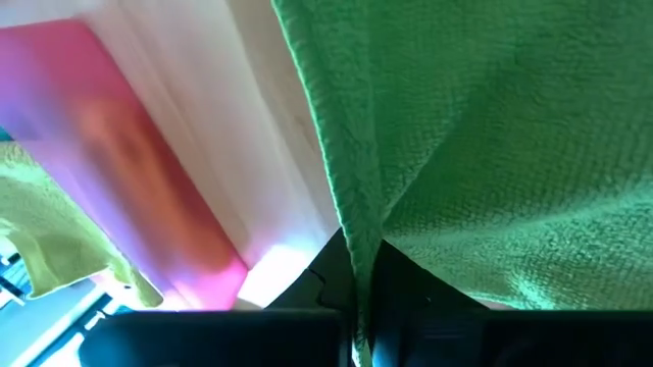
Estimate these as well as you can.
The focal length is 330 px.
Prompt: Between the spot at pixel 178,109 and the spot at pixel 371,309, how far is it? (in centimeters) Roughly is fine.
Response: around 17 cm

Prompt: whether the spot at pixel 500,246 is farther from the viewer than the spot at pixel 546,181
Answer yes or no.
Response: yes

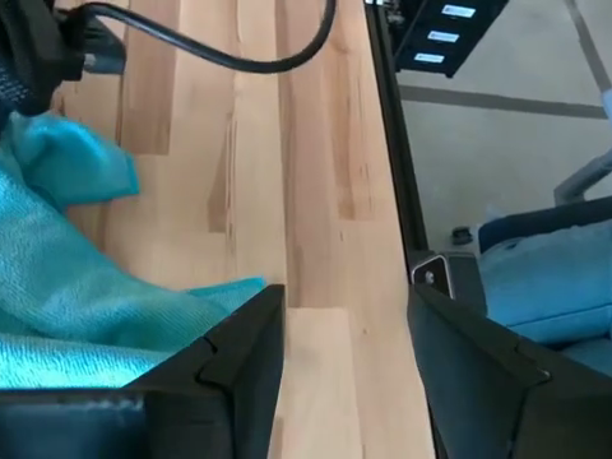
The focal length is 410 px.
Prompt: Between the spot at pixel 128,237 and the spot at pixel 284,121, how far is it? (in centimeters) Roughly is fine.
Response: around 16 cm

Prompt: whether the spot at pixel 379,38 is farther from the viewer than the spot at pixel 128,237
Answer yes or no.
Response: yes

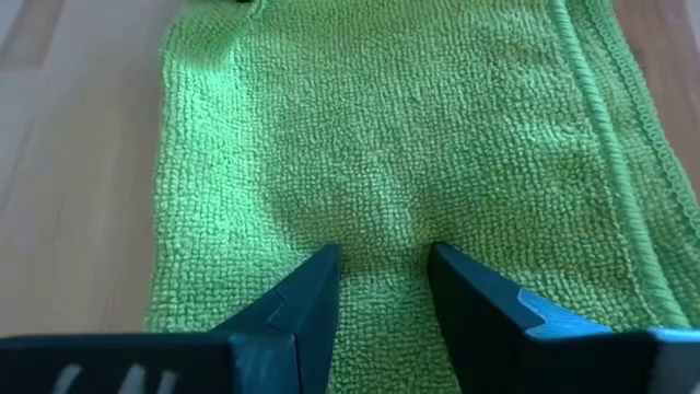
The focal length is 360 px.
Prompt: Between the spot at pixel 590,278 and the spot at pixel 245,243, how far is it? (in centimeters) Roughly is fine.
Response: around 10 cm

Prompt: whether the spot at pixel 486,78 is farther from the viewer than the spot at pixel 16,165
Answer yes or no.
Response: no

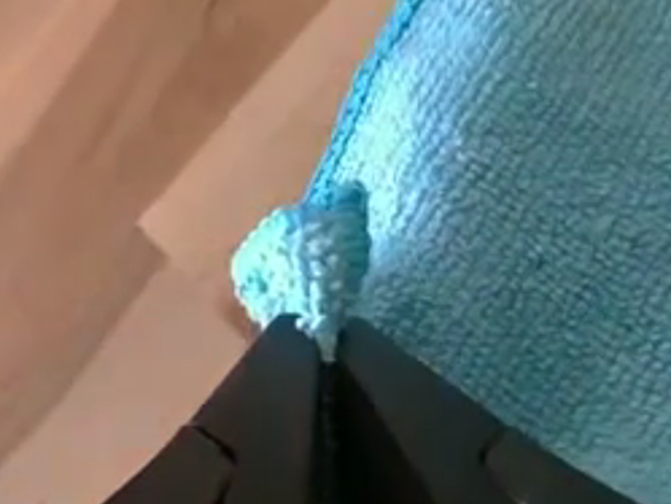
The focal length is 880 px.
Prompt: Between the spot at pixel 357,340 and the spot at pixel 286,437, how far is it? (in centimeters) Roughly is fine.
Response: around 3 cm

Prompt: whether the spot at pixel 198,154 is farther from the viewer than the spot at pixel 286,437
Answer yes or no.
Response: yes

